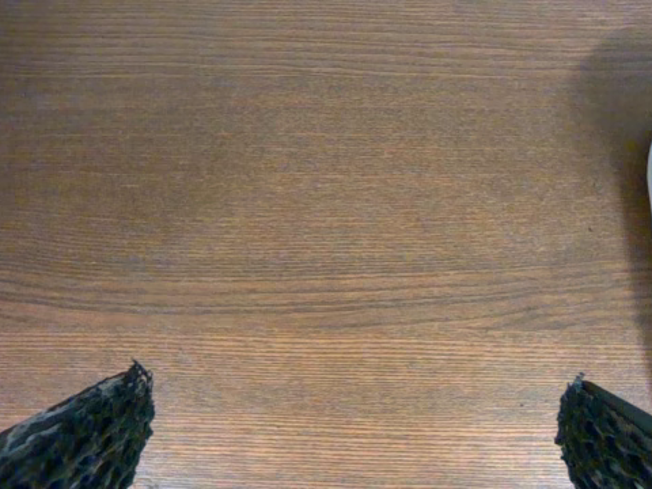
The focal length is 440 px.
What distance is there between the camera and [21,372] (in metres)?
0.28

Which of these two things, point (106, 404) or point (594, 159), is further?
point (594, 159)

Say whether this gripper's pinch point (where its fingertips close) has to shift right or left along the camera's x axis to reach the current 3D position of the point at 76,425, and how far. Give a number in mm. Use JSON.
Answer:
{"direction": "left", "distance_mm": 48}

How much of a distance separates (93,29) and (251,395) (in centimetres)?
28.4

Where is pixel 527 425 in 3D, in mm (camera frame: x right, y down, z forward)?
(115, 103, 240)

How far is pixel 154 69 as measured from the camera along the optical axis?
0.32 m

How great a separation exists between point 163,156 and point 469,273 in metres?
0.21

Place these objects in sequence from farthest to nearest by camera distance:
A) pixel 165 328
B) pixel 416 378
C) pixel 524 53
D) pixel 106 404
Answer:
pixel 524 53 → pixel 165 328 → pixel 416 378 → pixel 106 404

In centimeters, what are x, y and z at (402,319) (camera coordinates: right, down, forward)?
(4.6, 4.5, 26.1)

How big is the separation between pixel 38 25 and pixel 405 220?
0.30 metres

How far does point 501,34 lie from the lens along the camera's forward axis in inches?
11.82

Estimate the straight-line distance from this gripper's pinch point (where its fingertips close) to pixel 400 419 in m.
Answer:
0.17

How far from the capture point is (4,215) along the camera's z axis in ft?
0.99

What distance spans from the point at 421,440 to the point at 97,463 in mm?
201

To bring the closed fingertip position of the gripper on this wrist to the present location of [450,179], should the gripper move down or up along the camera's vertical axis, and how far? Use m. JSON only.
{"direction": "up", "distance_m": 0.076}

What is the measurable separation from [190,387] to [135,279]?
3.00 inches

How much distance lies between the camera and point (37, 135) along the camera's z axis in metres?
0.32

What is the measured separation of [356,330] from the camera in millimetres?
263

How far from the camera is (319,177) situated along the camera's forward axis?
288mm

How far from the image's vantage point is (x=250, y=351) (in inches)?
10.48

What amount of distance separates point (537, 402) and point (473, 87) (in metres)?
0.20

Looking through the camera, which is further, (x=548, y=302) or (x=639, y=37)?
(x=639, y=37)

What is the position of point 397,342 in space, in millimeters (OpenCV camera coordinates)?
(43, 58, 258)

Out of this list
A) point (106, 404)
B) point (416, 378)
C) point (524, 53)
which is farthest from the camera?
point (524, 53)

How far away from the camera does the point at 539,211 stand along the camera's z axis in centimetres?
26.8

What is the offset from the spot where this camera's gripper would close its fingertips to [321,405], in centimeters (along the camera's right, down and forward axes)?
(-1.0, 5.9, 16.0)

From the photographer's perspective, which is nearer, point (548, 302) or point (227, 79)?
point (548, 302)
